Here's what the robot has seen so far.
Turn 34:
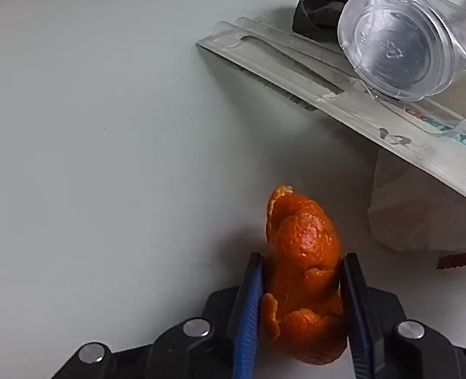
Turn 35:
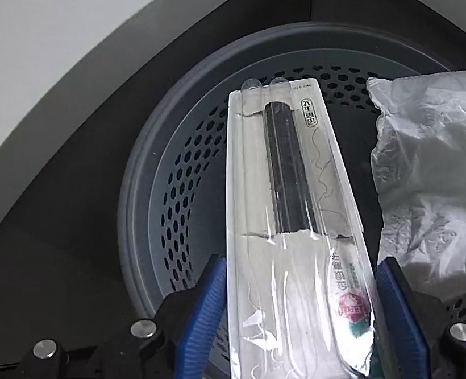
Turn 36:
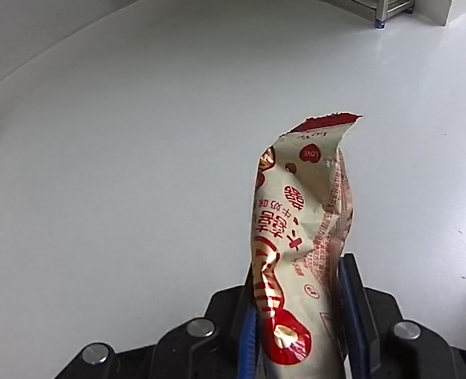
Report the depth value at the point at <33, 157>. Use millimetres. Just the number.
298

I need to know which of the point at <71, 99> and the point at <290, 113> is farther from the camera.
point at <71, 99>

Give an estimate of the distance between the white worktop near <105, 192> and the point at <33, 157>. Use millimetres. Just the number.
108

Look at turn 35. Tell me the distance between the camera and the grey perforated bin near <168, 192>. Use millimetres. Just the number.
239

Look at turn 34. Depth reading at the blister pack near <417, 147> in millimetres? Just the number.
122

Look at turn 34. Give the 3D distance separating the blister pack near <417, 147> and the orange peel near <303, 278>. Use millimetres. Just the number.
69

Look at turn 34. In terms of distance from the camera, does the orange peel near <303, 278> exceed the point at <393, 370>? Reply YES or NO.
YES

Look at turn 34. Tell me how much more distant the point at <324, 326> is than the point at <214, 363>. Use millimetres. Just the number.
24

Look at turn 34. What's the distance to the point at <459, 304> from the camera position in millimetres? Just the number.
126

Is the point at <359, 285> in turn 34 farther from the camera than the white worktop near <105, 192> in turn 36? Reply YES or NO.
NO

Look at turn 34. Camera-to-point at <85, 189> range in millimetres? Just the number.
160

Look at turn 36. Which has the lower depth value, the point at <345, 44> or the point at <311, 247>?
point at <311, 247>

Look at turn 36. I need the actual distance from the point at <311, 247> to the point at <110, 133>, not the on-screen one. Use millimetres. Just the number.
242

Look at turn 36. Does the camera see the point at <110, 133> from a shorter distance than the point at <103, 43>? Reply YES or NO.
YES

